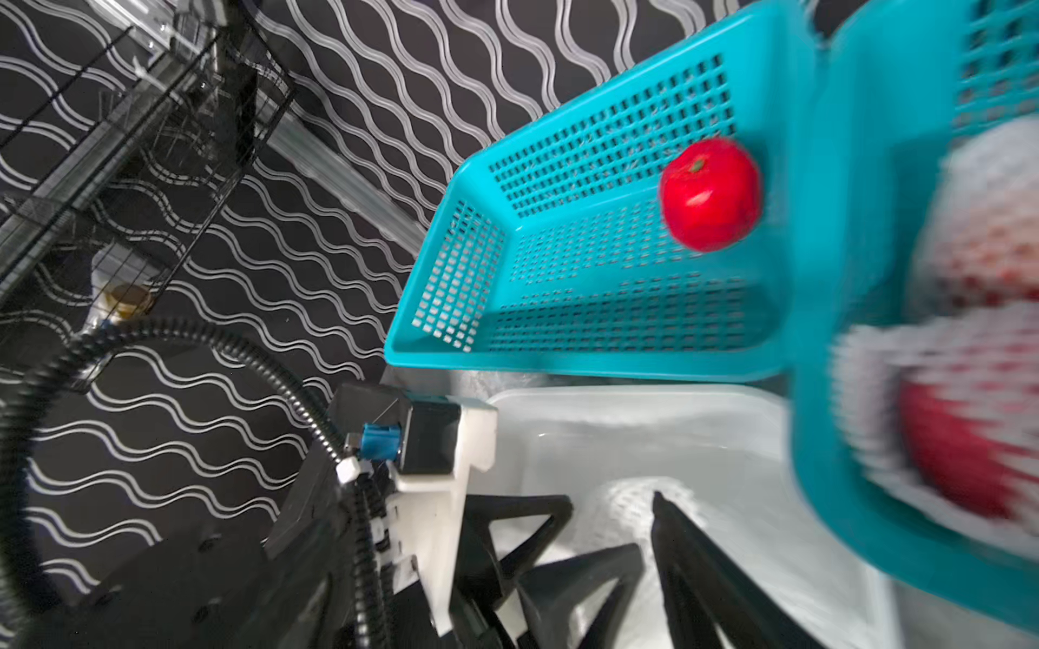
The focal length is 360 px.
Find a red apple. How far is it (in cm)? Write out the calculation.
Pixel: (712, 179)
Edges: (688, 148), (735, 242)
Size in pixels = √((735 - 688)² + (242 - 148)²) = 105 px
Physical size ≈ 7.7 cm
Distance = focal length · physical size / size in pixels = 360 · 7.7 / 105 = 26.4 cm
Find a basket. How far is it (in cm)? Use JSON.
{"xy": [553, 280], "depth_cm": 41.5}
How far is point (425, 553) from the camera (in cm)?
16.6
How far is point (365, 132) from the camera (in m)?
0.514
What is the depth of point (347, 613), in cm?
13.1
